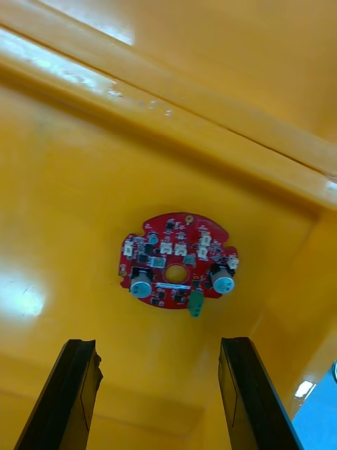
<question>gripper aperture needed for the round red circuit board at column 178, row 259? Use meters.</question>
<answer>It's about 0.089 m across.</answer>
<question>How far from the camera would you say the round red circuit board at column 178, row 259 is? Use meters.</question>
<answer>Approximately 0.215 m.</answer>
